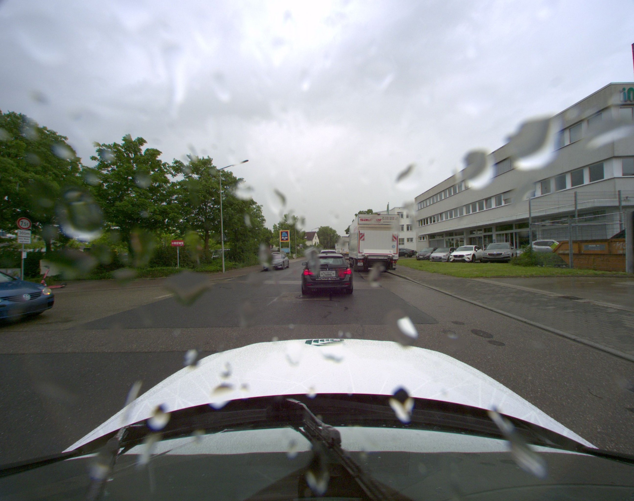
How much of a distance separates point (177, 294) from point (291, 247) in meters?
49.8

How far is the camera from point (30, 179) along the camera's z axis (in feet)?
34.4

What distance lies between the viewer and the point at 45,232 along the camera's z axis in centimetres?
1774

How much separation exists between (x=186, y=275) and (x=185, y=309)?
11436 mm

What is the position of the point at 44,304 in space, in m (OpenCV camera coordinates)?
(-6.94, 1.38, 5.94)

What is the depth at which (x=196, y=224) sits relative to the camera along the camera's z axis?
2092 cm

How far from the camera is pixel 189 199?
1823cm

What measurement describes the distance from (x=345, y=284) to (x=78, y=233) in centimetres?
2454

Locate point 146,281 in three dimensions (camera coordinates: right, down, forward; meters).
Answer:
(-10.89, 1.97, 14.80)

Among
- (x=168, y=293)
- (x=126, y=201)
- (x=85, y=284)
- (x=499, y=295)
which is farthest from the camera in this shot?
(x=126, y=201)

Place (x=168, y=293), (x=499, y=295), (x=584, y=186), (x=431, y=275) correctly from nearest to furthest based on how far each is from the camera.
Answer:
1. (x=499, y=295)
2. (x=168, y=293)
3. (x=431, y=275)
4. (x=584, y=186)

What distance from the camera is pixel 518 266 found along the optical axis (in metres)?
13.4

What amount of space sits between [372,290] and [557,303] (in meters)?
4.96

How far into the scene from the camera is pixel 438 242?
43258 mm

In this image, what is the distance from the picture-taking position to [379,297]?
24.9 ft

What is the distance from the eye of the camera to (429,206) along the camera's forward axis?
150ft

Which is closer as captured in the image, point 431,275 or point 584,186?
point 431,275

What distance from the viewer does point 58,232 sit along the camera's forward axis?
17.7 m

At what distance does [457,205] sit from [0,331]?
4273 centimetres

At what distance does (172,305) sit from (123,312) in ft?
3.70

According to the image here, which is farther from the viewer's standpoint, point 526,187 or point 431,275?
point 526,187

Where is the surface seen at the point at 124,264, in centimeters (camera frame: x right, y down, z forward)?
(-1484, 113, 1789)

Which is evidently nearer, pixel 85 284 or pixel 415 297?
pixel 415 297
